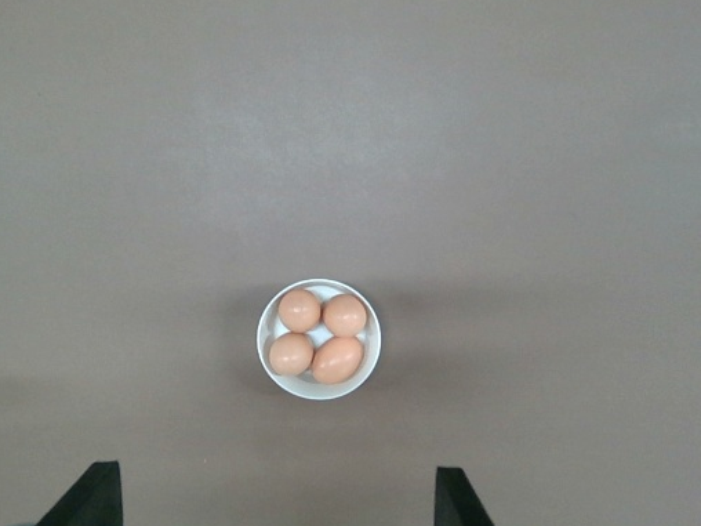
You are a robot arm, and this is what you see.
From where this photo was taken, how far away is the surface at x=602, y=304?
Its depth is about 56.5 cm.
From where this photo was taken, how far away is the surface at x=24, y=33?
Its depth is about 51.4 cm.
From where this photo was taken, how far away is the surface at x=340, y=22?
Its depth is about 52.6 cm.
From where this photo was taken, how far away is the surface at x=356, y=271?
Its depth is about 55.1 cm.
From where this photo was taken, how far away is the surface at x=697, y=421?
Its depth is about 58.2 cm.
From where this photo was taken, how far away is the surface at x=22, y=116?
Its depth is about 52.1 cm.
